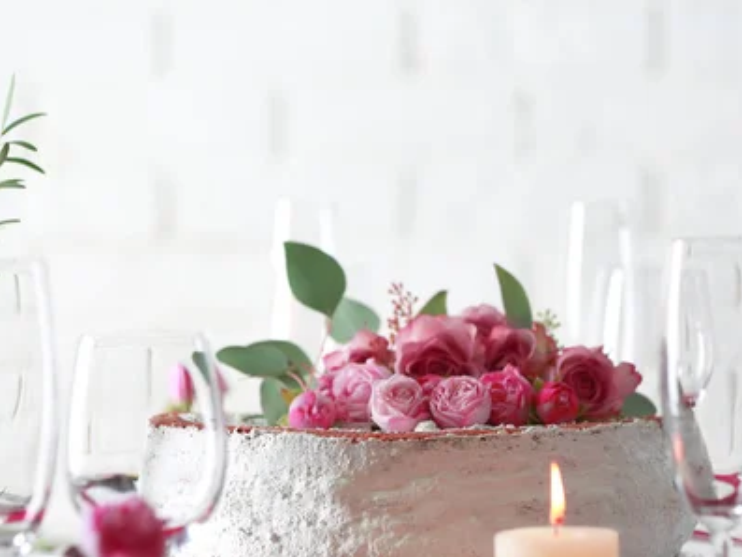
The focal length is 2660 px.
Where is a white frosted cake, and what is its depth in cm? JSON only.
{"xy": [410, 505], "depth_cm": 126.2}
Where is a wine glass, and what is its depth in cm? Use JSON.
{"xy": [718, 440], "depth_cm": 111.6}
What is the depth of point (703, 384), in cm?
110.5
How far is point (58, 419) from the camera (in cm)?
111.1
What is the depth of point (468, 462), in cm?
126.4
